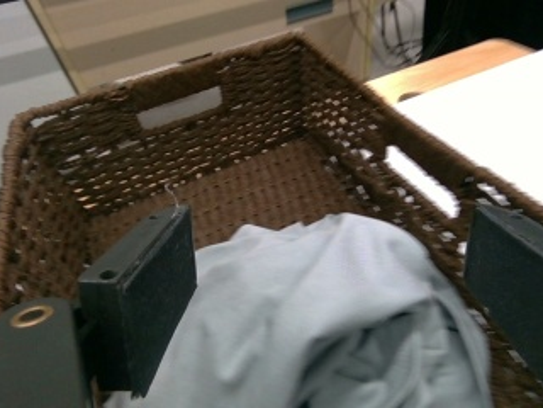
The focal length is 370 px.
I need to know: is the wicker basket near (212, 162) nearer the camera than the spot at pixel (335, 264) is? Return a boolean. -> False
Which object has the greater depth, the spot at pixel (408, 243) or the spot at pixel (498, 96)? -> The spot at pixel (498, 96)
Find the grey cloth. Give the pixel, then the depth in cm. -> (314, 323), 16.7 centimetres
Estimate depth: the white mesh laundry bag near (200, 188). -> Not in view
